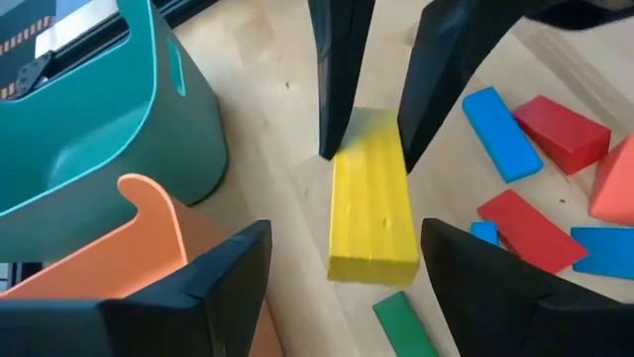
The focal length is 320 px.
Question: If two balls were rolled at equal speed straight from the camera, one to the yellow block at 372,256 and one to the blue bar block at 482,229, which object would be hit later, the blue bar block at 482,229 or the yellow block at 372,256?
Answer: the blue bar block

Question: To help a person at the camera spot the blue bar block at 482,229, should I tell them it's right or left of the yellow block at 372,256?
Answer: right

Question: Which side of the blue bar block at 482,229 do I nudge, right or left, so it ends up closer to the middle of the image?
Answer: right

